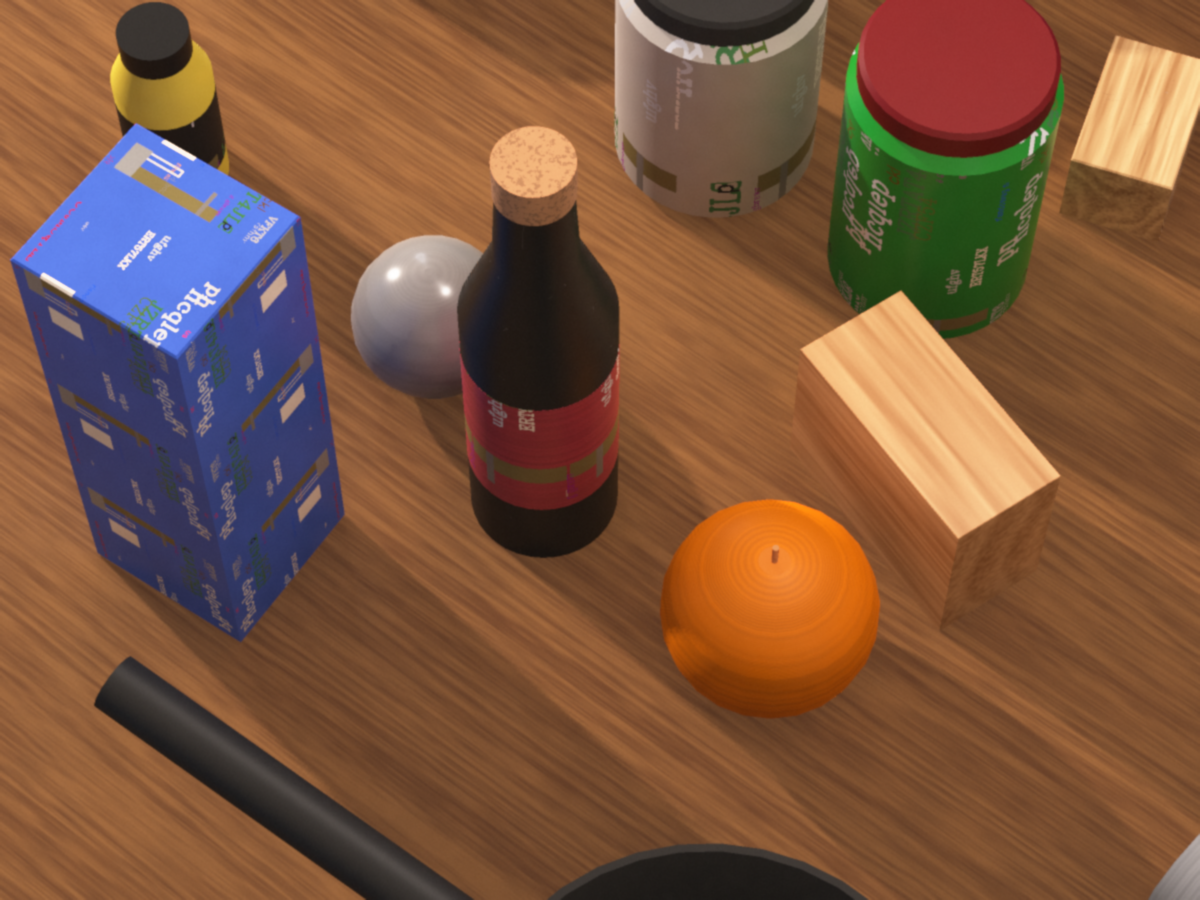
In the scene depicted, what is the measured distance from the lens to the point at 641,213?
52.15 inches

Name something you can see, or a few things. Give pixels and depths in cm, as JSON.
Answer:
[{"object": "jar", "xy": [944, 158], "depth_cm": 118.2}, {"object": "block", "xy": [921, 459], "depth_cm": 117.4}]

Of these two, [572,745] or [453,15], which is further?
[453,15]

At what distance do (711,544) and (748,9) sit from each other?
216 millimetres

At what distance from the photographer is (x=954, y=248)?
1.227 meters

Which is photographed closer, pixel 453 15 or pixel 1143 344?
pixel 1143 344

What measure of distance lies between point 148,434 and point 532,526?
179mm

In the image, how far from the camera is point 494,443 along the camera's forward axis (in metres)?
1.172

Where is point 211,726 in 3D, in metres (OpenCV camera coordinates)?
(-0.135, 0.096, 1.073)

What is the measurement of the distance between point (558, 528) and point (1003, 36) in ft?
0.850

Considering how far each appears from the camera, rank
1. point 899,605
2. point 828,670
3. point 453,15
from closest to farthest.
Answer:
point 828,670 < point 899,605 < point 453,15

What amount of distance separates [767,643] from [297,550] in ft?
0.660

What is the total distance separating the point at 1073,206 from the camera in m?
1.316

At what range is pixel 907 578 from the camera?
122.4cm

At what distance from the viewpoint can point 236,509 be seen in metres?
1.148

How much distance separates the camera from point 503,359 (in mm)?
1119

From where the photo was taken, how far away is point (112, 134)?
134.6cm

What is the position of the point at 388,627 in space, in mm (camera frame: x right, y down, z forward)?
(-84, 71, 1224)
